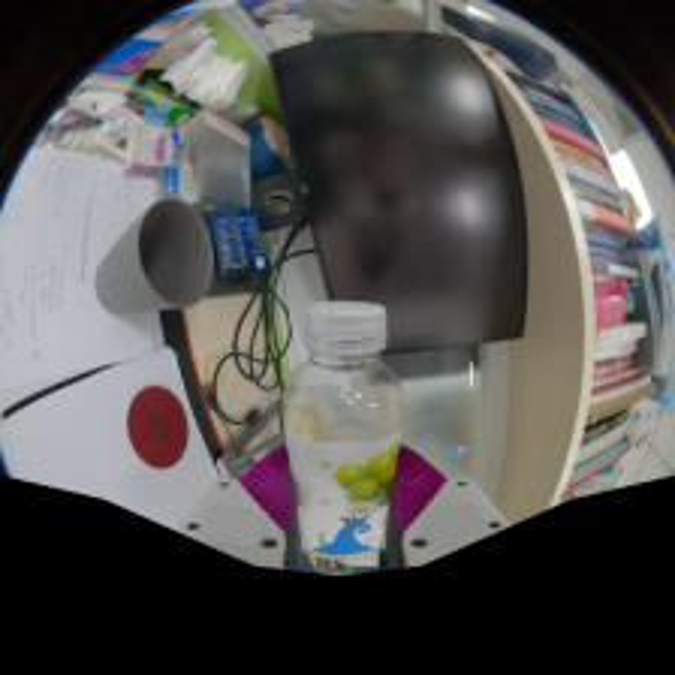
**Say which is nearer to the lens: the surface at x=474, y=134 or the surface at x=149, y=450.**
surface at x=149, y=450

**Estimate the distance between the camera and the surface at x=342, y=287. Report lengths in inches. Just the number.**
15.1

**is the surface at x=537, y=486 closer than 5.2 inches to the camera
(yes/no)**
no

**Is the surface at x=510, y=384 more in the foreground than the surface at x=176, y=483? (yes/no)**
no

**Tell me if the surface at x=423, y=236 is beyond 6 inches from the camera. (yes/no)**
yes

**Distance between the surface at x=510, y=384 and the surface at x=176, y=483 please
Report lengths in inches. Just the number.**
22.4

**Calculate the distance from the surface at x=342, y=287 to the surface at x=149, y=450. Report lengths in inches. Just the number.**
13.0

